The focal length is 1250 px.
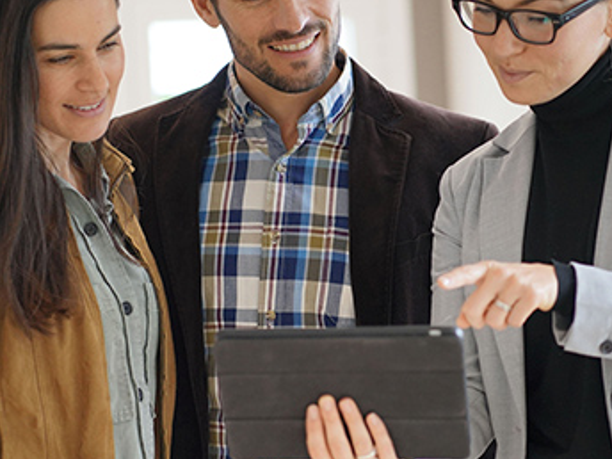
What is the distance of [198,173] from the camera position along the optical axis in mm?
1914

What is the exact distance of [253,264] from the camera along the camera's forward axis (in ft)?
6.10

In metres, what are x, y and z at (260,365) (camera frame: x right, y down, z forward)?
(-0.05, 0.14, 1.29)

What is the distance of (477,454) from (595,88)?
470mm

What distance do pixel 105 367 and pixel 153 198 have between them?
0.41 m

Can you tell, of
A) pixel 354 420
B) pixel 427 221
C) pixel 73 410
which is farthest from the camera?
pixel 427 221

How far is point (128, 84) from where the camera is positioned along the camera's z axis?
4569 mm

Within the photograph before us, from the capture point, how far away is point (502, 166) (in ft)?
5.23

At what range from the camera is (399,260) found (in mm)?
1818

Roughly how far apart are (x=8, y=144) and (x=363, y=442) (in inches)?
22.5

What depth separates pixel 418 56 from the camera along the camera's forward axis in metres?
4.83

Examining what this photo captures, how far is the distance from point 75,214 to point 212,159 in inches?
13.7

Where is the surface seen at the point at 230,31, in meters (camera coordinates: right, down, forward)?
(-0.12, -0.30, 1.90)

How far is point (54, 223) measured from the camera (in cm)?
159

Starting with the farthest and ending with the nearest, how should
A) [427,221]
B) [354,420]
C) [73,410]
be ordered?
[427,221] → [73,410] → [354,420]

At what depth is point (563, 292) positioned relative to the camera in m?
1.29

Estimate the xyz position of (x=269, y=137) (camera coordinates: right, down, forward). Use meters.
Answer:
(-0.06, -0.14, 1.92)

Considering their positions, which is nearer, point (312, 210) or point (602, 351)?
point (602, 351)

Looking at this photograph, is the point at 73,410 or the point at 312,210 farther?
the point at 312,210

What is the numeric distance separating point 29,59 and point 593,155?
0.70 metres

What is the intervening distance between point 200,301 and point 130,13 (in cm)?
291

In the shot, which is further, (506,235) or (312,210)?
(312,210)

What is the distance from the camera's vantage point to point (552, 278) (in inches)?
50.4
